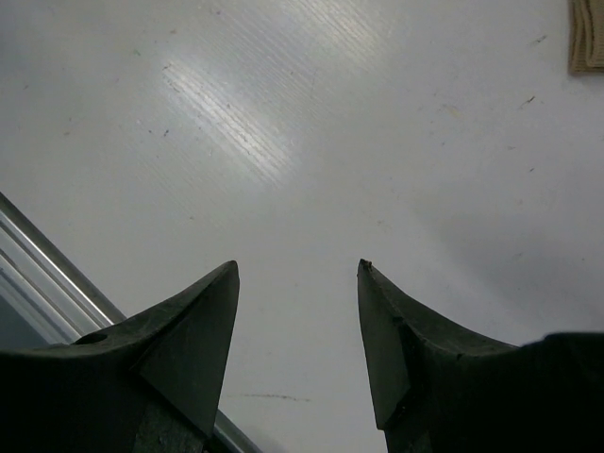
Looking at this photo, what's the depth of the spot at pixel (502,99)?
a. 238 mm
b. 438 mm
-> a
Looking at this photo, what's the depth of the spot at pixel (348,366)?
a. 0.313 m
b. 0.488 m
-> a
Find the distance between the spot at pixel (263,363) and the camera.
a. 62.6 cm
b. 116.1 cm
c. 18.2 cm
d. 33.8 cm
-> d
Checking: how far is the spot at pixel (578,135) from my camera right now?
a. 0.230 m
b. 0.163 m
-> a
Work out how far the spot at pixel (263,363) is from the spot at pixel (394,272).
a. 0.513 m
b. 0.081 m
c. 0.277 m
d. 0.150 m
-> d
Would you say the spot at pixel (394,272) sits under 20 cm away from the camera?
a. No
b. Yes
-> a
